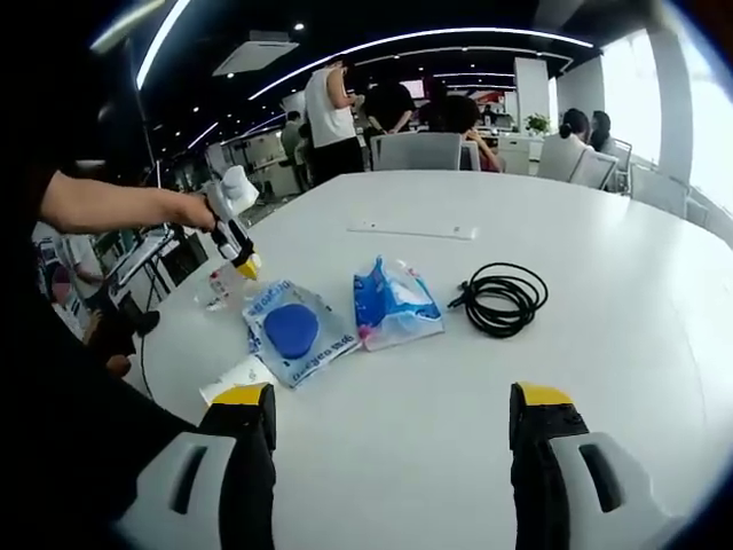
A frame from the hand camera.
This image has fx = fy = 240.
Say which is nearer to the lens: pixel (466, 181) or pixel (241, 430).
Pixel (241, 430)
What is the distance between the camera and pixel (523, 164)? Measure in cm. A rough figure will do.
225 cm
How far does pixel (332, 126) lie from the point of view of this shot? Measure in cm. A rough figure will do.
141 cm
camera to pixel (320, 207) distance pls
Measure in cm. A rough figure will do.
80 cm
Pixel (229, 430) is how far from the camera? Measure in cm. A rough figure will do.
6 cm
What's the z-distance of pixel (281, 285) from the camera? Measure in cm. A rough figure will do.
42 cm
From pixel (332, 126), how far is pixel (466, 181)? Measure in cm. A rough figure will do.
112 cm
